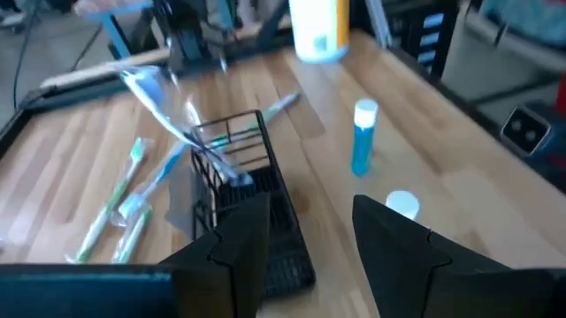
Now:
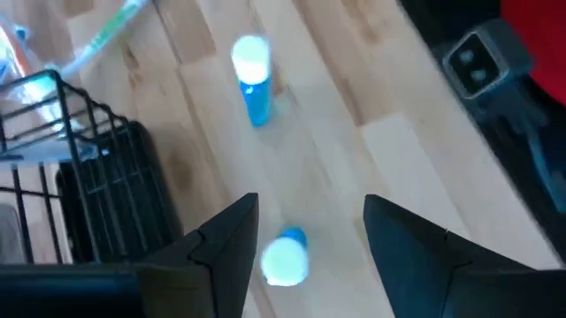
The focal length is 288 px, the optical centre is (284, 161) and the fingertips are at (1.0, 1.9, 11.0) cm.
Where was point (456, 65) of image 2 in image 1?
[510, 134]
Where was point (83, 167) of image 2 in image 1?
[234, 191]
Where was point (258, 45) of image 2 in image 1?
[369, 104]
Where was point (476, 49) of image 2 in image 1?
[522, 117]
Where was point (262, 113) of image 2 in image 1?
[364, 160]
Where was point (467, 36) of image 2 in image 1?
[513, 111]
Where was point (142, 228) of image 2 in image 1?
[273, 237]
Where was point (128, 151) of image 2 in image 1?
[267, 182]
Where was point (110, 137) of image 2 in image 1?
[256, 173]
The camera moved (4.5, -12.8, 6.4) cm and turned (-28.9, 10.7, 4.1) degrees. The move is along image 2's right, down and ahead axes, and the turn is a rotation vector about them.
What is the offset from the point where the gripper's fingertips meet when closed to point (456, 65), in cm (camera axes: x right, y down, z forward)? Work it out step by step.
Same point in image 1: (510, 134)
Lens distortion: small
Corrected for the turn = (510, 134) rotated by (28.9, -10.7, -4.1) degrees = (459, -37)
Disparity in y = -37 - 65 = -102 px
Pixels from centre = -37 - 161 = -198 px
Depth = (focal length * move down - pixels from centre * move ahead) / disparity = (288 * (-12.8) - (-198) * 6.4) / (-102) = (-3686.4 - (-1267.2)) / (-102) = -2419.2 / (-102) = 23.7 cm
Right of the camera: about 14.4 cm
Down from the camera: about -8.0 cm
Offset = (right, down, depth) - fingertips = (14.4, -8.0, 23.7) - (1.0, 1.9, 11.0) = (13.4, -9.9, 12.7) cm
Between the fingers? no
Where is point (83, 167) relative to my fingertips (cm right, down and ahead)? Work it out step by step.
Same point in image 1: (234, 191)
Lens distortion: small
Corrected for the turn = (234, 191) rotated by (28.9, -10.7, -4.1) degrees = (165, 43)
Disparity in y = 43 - 167 = -124 px
Pixels from centre = 43 - 161 = -118 px
Depth = (focal length * move down - pixels from centre * move ahead) / disparity = (288 * (-12.8) - (-118) * 6.4) / (-124) = (-3686.4 - (-755.2)) / (-124) = -2931.2 / (-124) = 23.6 cm
Right of the camera: about -16.7 cm
Down from the camera: about 0.5 cm
Offset = (right, down, depth) - fingertips = (-16.7, 0.5, 23.6) - (1.0, 1.9, 11.0) = (-17.7, -1.4, 12.6) cm
Between the fingers? no
